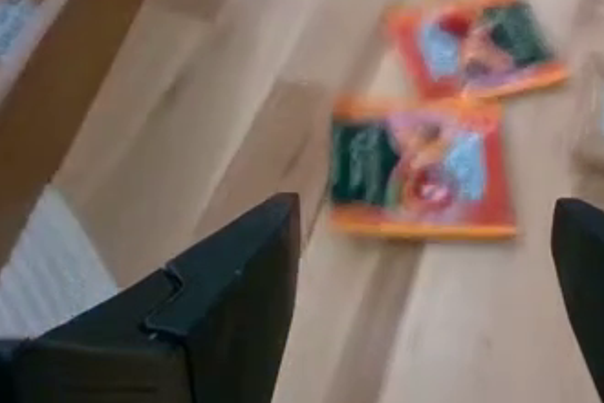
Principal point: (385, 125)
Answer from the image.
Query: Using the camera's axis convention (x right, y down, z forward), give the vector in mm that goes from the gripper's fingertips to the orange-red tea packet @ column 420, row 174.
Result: (4, 2, 138)
